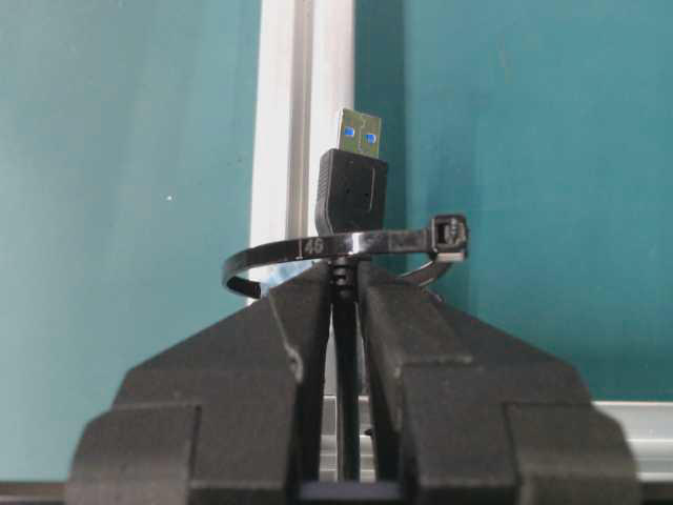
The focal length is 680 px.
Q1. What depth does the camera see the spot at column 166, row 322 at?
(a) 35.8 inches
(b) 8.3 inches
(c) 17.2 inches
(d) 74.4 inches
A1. b

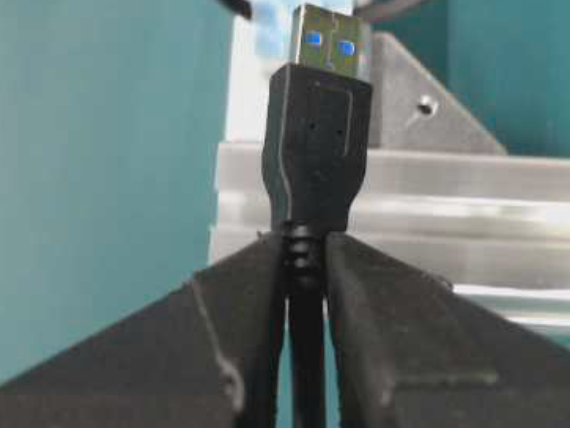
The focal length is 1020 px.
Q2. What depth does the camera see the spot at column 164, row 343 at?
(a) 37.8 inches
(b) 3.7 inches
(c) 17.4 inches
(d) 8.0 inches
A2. b

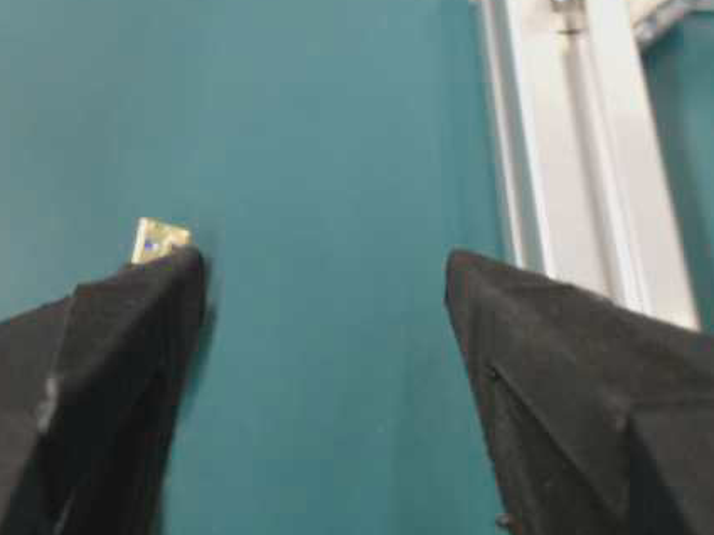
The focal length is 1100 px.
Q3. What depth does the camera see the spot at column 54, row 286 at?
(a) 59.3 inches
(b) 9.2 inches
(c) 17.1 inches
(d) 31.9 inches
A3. b

